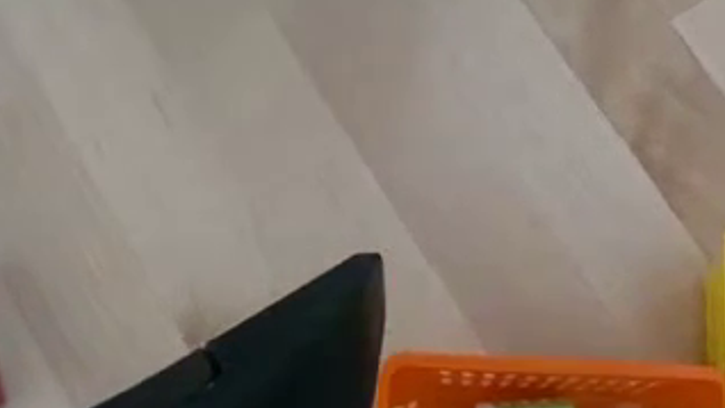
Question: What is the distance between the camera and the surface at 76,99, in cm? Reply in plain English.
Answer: The estimated depth of the surface at 76,99 from the camera is 32.6 cm.

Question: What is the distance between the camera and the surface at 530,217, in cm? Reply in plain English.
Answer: The estimated depth of the surface at 530,217 from the camera is 29.2 cm.

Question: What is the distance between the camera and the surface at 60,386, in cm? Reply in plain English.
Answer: The estimated depth of the surface at 60,386 from the camera is 30.8 cm.

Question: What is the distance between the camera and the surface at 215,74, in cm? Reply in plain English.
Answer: The estimated depth of the surface at 215,74 from the camera is 32.0 cm.

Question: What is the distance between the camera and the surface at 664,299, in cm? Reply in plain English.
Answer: The estimated depth of the surface at 664,299 from the camera is 27.9 cm.

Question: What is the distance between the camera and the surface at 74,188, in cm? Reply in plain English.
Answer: The estimated depth of the surface at 74,188 from the camera is 32.0 cm.

